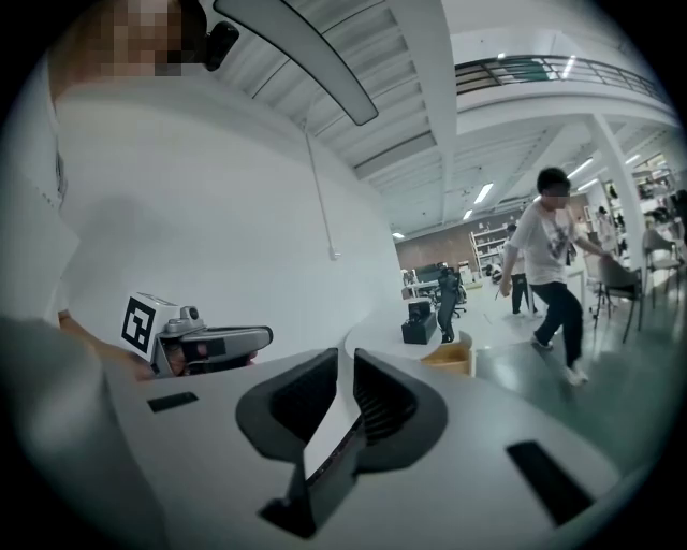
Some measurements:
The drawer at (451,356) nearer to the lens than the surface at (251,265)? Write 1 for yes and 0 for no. 0
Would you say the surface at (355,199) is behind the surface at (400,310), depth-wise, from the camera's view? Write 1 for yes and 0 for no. 1
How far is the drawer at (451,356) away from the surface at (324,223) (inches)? about 48.5 inches
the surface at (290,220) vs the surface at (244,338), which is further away the surface at (290,220)
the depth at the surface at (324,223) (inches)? about 46.2 inches
